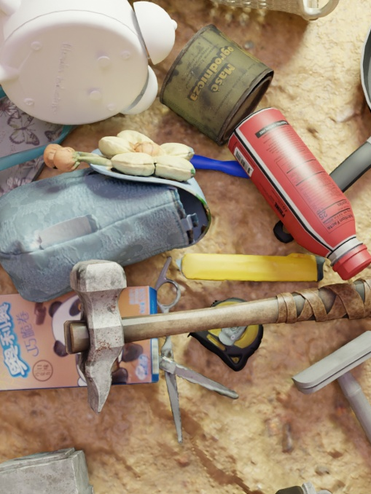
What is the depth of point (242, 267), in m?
0.642
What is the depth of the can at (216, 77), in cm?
64.7
